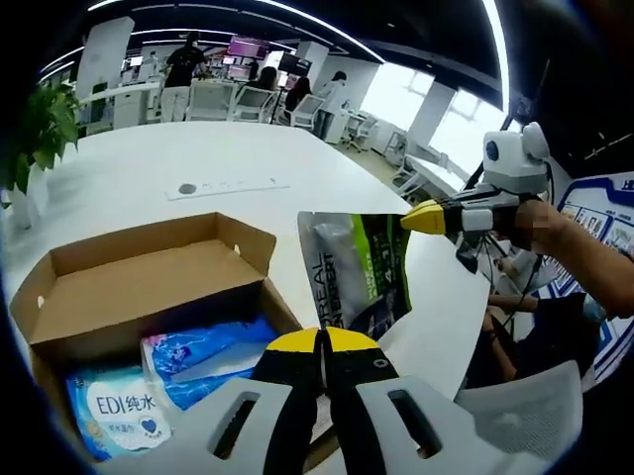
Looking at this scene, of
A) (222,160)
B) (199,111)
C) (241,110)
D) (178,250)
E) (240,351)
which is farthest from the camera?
(241,110)

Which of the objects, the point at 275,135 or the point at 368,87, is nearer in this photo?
the point at 275,135

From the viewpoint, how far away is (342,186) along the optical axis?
0.62 m

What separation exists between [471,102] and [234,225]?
5.28 metres

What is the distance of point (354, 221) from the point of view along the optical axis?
0.543 ft

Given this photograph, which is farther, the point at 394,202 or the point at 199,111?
the point at 199,111

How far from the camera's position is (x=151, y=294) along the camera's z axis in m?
0.13

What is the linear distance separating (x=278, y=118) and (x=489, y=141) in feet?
10.92

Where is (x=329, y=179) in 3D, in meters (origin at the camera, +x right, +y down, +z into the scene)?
(0.017, -0.171, 0.627)

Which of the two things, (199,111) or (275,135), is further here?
(199,111)

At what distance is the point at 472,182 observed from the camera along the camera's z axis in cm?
77.0

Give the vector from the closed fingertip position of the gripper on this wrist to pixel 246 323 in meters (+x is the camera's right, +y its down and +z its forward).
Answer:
(-0.068, 0.029, 0.045)

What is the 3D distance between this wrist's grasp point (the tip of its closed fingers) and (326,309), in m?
0.006

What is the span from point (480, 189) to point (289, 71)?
3873 mm

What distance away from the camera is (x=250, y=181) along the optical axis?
0.46 meters

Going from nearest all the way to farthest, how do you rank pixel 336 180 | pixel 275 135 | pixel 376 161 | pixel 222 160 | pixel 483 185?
pixel 483 185, pixel 222 160, pixel 336 180, pixel 275 135, pixel 376 161

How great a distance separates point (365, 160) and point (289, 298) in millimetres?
4089

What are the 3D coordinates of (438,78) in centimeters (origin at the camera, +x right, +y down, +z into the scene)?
(271.1, -371.1, 333.7)

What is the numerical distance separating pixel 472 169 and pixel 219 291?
16.112ft

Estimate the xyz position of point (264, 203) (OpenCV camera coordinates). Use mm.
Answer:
(-121, -66, 418)

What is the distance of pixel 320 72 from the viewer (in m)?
5.25

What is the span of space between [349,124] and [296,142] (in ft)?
13.02

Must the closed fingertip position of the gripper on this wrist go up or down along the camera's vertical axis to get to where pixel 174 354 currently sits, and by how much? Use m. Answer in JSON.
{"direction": "down", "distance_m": 0.040}

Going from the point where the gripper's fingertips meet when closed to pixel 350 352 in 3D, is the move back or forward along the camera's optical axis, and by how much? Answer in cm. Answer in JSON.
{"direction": "back", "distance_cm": 4.7}

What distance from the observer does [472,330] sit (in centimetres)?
34.1

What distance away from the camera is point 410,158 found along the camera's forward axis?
2002mm

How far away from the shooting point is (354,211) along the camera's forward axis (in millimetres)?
527
